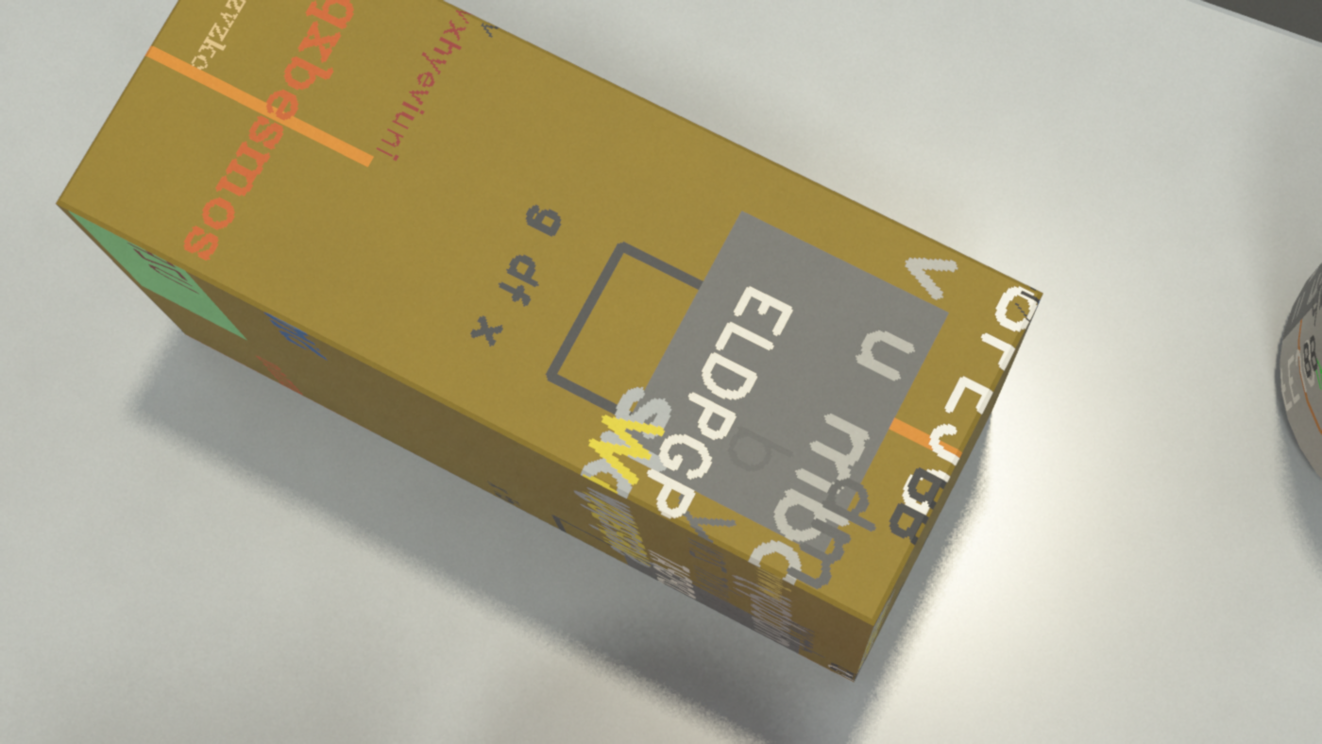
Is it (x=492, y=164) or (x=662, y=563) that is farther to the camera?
(x=662, y=563)

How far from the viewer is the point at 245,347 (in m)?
0.46

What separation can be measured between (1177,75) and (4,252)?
252mm

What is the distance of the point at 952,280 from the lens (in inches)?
15.50

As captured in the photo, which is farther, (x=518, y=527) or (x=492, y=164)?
(x=518, y=527)

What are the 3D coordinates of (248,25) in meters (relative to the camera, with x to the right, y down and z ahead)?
(-0.072, -0.060, 0.410)

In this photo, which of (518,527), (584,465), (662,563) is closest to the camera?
(584,465)

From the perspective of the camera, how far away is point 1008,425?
484mm

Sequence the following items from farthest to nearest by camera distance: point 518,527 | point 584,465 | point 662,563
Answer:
1. point 518,527
2. point 662,563
3. point 584,465

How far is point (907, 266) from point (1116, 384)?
0.11 m

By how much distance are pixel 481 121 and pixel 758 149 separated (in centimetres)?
10.9

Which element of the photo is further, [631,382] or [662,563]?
[662,563]

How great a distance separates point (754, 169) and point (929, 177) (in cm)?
10.5

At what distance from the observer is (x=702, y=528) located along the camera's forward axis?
38.6cm

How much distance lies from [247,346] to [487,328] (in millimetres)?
82

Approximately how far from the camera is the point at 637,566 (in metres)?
0.47

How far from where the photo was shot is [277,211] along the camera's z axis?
402 millimetres

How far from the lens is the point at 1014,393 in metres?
0.48

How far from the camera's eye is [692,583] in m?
0.45

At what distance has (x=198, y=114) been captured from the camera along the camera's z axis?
40.7 centimetres

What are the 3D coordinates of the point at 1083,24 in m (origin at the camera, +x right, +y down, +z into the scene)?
(0.090, -0.074, 0.503)

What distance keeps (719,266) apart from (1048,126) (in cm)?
12.9

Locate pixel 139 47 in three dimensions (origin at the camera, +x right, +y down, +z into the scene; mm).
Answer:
(-113, -70, 511)
